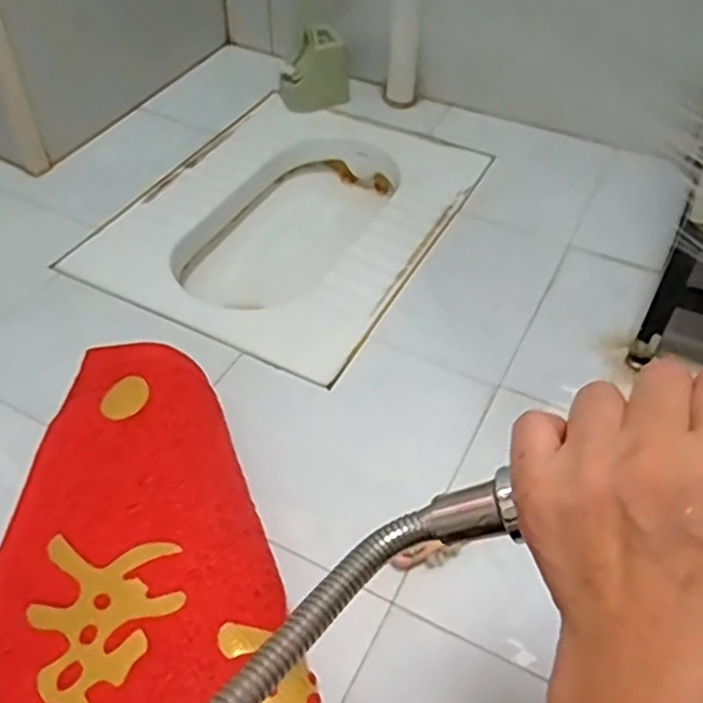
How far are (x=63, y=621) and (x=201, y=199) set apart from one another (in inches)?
26.80

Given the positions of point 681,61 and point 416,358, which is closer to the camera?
point 416,358

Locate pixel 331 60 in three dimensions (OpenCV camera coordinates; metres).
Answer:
(-0.036, -0.512, 1.226)

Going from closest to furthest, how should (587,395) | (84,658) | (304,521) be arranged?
1. (587,395)
2. (84,658)
3. (304,521)

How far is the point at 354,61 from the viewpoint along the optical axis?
1.261 m

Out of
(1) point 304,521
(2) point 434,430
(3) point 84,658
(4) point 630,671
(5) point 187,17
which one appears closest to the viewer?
(4) point 630,671

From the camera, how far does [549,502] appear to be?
235 mm

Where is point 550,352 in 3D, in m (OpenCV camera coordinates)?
(0.250, 0.002, 0.875)

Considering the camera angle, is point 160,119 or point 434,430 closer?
point 434,430

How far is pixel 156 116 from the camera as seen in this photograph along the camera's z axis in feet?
3.943

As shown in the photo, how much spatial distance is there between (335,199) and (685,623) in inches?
40.23

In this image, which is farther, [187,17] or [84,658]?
[187,17]

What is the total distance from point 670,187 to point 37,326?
97.4 cm

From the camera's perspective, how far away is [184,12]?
4.451 ft

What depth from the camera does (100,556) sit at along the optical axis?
0.611 meters

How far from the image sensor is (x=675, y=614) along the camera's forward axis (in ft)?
0.695

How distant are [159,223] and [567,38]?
0.698 m

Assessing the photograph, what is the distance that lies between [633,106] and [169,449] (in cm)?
89.3

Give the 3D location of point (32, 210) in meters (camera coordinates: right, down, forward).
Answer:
(-0.467, -0.207, 1.022)

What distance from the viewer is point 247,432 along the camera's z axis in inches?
30.74

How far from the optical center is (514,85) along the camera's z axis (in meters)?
1.176

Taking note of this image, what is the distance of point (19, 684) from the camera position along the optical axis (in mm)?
576

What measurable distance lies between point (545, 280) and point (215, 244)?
1.678 feet
